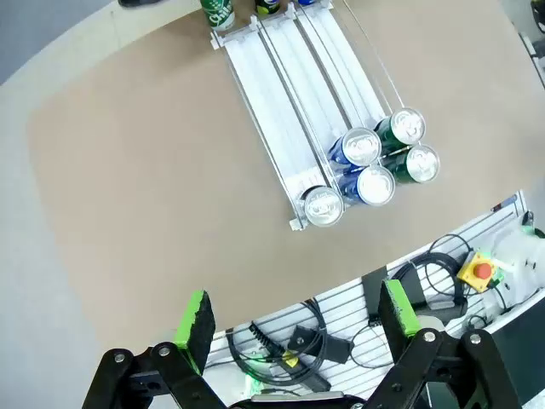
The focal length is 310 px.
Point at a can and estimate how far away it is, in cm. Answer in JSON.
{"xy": [371, 187], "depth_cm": 38.1}
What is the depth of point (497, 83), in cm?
50.5
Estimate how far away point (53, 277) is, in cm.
131.7
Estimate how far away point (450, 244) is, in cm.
67.0
